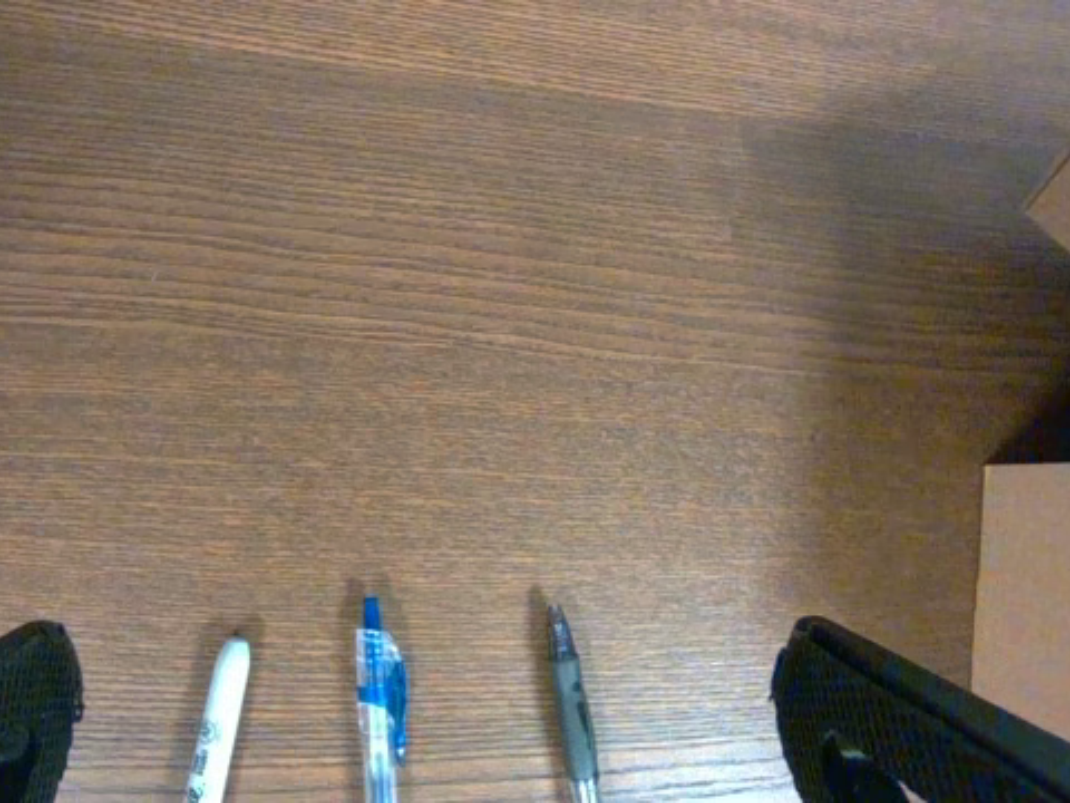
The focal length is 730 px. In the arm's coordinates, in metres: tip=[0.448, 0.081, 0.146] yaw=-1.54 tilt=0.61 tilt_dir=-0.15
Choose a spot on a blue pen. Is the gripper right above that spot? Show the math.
Blue pen: at (380, 659)
Where the gripper would land: (377, 565)
Gap right in the picture ~ 0.001 m
Gap up in the picture ~ -0.029 m
Picture right, in the arm's axes = (cos(yaw), sin(yaw)) = (cos(-1.54), sin(-1.54)) = (0.031, -1.000)
Picture up, in the arm's axes = (-sin(yaw), cos(yaw)) = (1.000, 0.031)
Move = gap right * picture right + gap up * picture up = 0.001 * (0.031, -1.000) + (-0.029) * (1.000, 0.031) = (-0.029, -0.002) m
Target = tip + move = (0.448, 0.081) + (-0.029, -0.002) = (0.419, 0.079) m
Length of the move = sqrt((-0.029)**2 + (-0.002)**2) = 0.029 m
Lined up (within 0.02 m)? 0.029 >= 0.02, so no
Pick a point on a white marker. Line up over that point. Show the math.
White marker: at (230, 668)
Where the gripper would land: (377, 565)
Gap right in the picture ~ -0.046 m
Gap up in the picture ~ -0.033 m
Picture right, in the arm's axes = (cos(yaw), sin(yaw)) = (cos(-1.54), sin(-1.54)) = (0.031, -1.000)
Picture up, in the arm's axes = (-sin(yaw), cos(yaw)) = (1.000, 0.031)
Move = gap right * picture right + gap up * picture up = -0.046 * (0.031, -1.000) + (-0.033) * (1.000, 0.031) = (-0.034, 0.045) m
Target = tip + move = (0.448, 0.081) + (-0.034, 0.045) = (0.414, 0.126) m
Length of the move = sqrt((-0.034)**2 + 0.045**2) = 0.056 m
Already lined up (within 0.02 m)? 0.056 >= 0.02, so no
